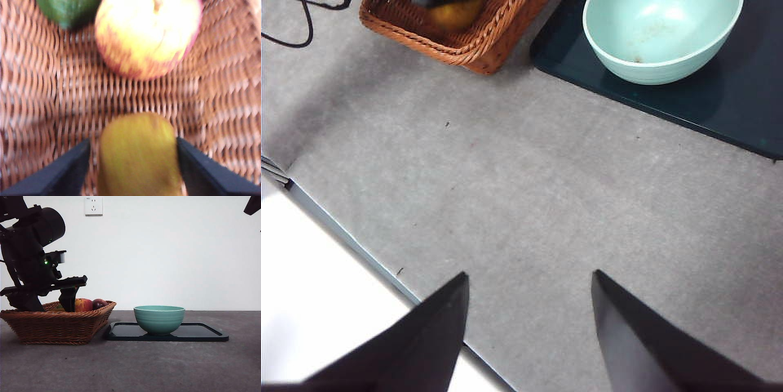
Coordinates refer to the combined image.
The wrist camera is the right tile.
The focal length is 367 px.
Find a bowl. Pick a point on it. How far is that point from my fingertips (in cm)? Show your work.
Where the fingertips would meet: pixel (531, 283), depth ≈ 12.3 cm
Bowl: pixel (660, 36), depth ≈ 34.5 cm
Ahead = object depth − fingertip depth = 34.5 − 12.3 = 22.2 cm
Right of the fingertips ≈ 12.2 cm
Down from the fingertips ≈ -17.7 cm
Straight-line distance = √(ahead² + right² + down²) = √(22.2² + 12.2² + (-17.7)²) = 30.9 cm
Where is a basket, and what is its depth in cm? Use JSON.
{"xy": [481, 44], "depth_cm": 33.4}
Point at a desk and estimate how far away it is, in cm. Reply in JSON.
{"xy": [530, 179], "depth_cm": 33.9}
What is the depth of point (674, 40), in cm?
33.9
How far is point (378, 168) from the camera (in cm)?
40.1
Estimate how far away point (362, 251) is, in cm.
37.1
